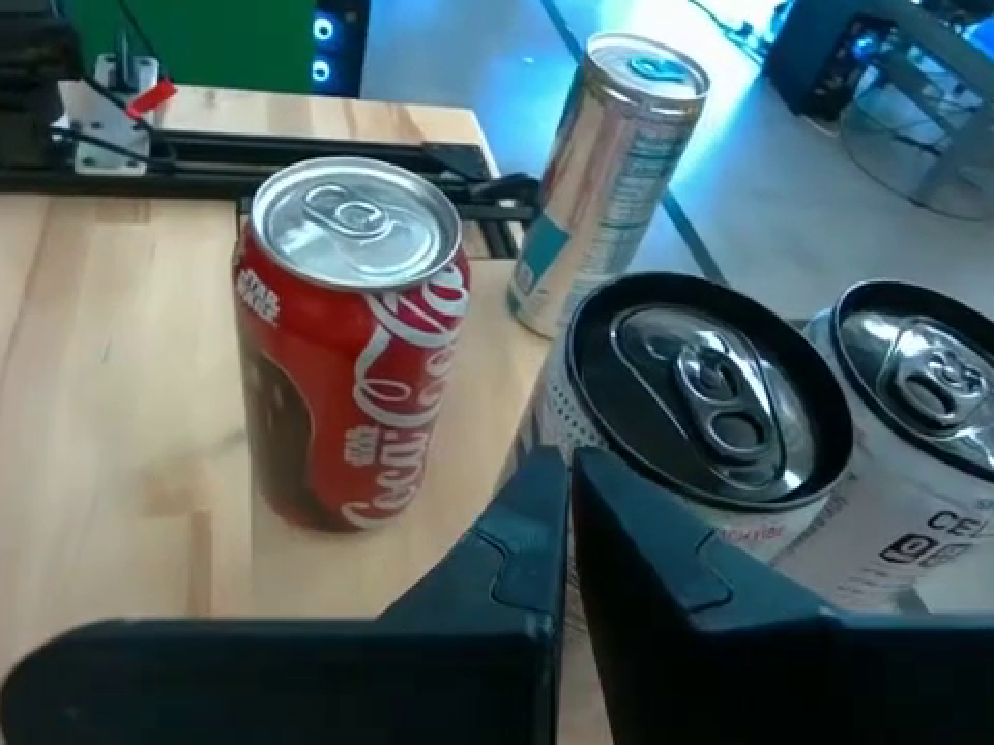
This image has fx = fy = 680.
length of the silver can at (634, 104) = 13.7 centimetres.
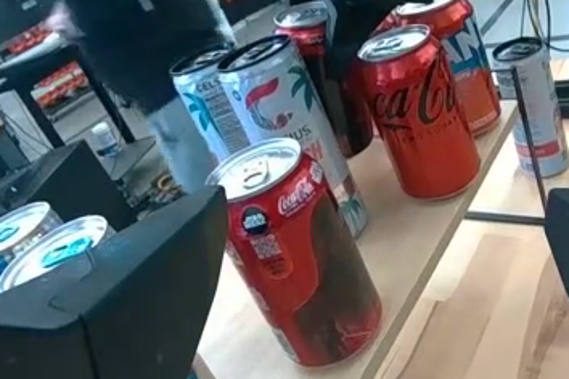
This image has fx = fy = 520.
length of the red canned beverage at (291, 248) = 12.8 centimetres.
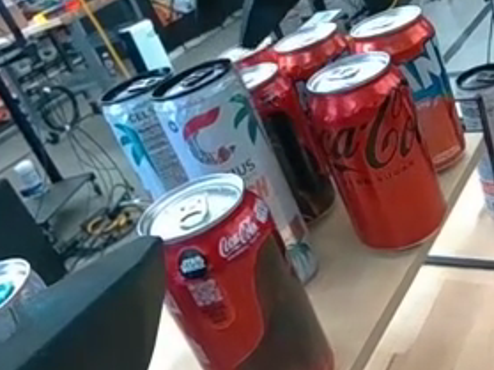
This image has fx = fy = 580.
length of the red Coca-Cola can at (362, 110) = 13.2 centimetres.
